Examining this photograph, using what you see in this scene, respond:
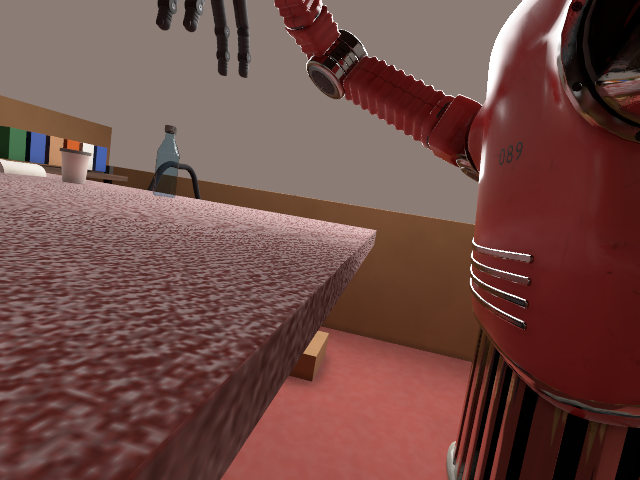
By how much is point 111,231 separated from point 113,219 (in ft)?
0.305

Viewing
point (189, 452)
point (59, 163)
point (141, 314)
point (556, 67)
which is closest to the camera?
point (189, 452)

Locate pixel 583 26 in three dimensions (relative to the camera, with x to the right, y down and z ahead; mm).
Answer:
(160, -130, 209)

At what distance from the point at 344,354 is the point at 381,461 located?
0.754 metres

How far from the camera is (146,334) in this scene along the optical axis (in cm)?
14.3

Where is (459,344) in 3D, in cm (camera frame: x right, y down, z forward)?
(82.7, 61.9, 204.3)

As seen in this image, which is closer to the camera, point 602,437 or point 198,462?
point 198,462

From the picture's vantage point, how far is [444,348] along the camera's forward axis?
2064 millimetres

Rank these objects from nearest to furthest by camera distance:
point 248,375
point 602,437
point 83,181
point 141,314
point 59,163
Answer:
point 248,375 → point 141,314 → point 602,437 → point 83,181 → point 59,163

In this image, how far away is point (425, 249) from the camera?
2040 millimetres

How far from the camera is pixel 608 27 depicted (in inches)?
8.13

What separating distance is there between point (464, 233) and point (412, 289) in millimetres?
443

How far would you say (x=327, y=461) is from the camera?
1085mm

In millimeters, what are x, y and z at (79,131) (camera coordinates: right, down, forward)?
(-1743, -786, 2498)

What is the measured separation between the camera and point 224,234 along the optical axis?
0.455 metres

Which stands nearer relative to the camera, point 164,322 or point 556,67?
point 164,322

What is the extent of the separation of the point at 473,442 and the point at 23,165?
4.083ft

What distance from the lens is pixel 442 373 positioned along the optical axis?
1827 millimetres

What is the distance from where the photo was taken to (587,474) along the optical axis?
0.857 ft

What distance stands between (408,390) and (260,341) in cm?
164.2

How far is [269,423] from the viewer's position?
1.219 m

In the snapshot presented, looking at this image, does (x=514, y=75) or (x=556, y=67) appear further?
(x=514, y=75)
